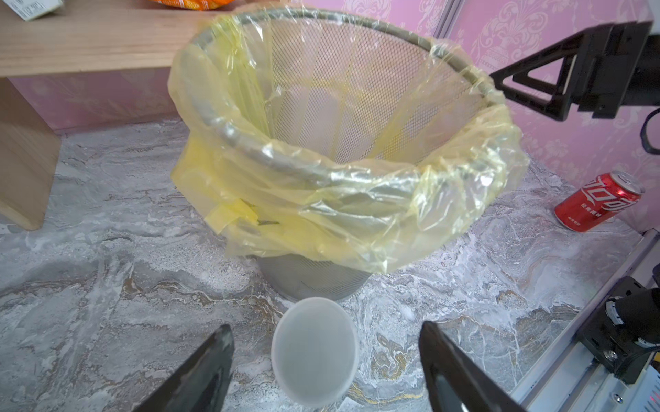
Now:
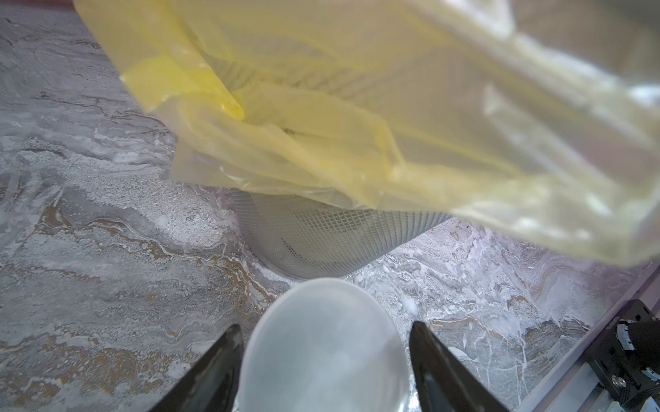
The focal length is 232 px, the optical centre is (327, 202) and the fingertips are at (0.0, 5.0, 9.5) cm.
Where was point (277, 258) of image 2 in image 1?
[293, 290]
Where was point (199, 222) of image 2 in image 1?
[231, 272]
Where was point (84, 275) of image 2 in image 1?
[156, 326]
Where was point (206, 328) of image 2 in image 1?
[247, 353]
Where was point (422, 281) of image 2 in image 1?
[416, 290]
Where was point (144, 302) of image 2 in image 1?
[200, 339]
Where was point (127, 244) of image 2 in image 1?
[182, 297]
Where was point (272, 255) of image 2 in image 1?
[289, 288]
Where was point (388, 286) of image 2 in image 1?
[387, 300]
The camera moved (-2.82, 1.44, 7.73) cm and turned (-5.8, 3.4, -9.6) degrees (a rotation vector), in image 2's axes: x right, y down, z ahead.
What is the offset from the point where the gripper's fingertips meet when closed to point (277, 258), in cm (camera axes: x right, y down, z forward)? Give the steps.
Match in image 1: (293, 290)
Lens distortion: small, but non-square pixels can throw off triangulation
Depth by eye ≈ 22.2 cm
Right of the camera ≈ -4.8 cm
Down from the camera ≈ 5.0 cm
From the fingertips = (right, down, depth) − fingertips = (-4.8, 5.0, 22.2) − (0.0, 5.0, 9.5) = (-4.8, 0.0, 12.7) cm
Between the fingers? no
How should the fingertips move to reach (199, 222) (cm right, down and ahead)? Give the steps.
Match in image 1: (231, 272)
Lens distortion: small
With the camera's turn undone = (231, 272) rotated by (5.8, -3.4, 9.6) degrees = (208, 231)
Shift in x = 208 − 199 = 9 px, too small to triangulate
Depth by eye ≈ 26.2 cm
Right of the camera ≈ -14.5 cm
Down from the camera ≈ 2.1 cm
From the fingertips = (right, down, depth) − fingertips = (-14.5, 2.1, 26.2) − (0.0, 5.0, 9.5) = (-14.5, -2.9, 16.7) cm
Between the fingers? no
